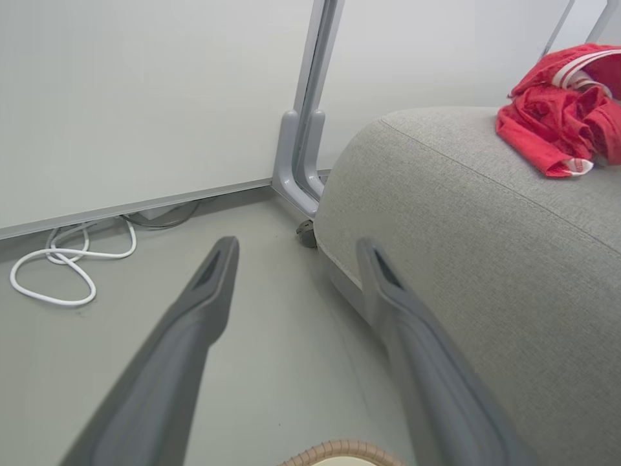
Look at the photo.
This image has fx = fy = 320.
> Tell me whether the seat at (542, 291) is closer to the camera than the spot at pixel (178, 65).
Yes
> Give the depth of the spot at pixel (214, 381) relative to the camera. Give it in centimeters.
Approx. 43.4 cm
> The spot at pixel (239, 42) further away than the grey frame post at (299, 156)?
No
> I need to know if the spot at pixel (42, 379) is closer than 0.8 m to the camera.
Yes
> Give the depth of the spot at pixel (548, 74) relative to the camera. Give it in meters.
Approx. 0.333 m
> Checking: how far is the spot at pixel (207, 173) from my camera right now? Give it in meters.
Approx. 0.624 m
